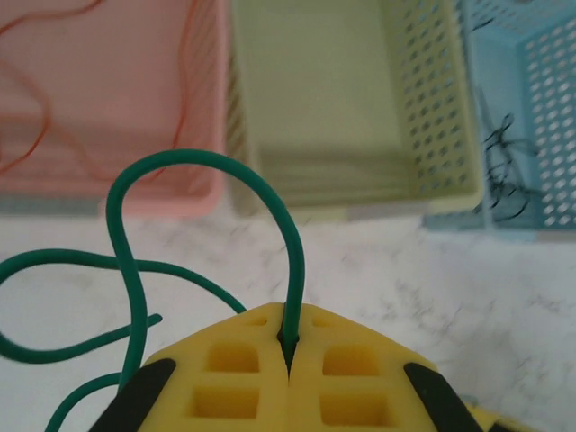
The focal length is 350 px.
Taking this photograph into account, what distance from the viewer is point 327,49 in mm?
353

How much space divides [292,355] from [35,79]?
279 millimetres

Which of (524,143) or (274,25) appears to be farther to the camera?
(524,143)

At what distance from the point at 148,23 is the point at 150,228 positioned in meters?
0.166

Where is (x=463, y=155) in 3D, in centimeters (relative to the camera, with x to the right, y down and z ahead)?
(15.9, -5.4, 31.3)

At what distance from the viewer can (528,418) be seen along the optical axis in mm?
409

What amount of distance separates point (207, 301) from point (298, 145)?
0.160m

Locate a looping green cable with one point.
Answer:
(292, 253)

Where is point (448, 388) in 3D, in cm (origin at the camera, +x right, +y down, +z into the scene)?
(2.7, 2.9, 5.8)

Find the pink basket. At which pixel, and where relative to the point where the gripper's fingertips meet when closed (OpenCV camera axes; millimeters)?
(109, 90), offset (-136, -125, 170)

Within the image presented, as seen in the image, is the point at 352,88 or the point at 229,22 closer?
the point at 229,22

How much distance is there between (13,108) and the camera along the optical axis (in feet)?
0.784

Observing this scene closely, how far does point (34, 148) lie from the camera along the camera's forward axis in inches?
9.52

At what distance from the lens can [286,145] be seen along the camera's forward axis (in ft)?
1.056

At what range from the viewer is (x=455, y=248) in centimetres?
39.5

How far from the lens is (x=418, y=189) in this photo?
1.179 ft

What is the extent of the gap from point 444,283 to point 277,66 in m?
0.285

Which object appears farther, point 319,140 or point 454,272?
point 454,272

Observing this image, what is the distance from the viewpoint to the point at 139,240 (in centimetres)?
26.4
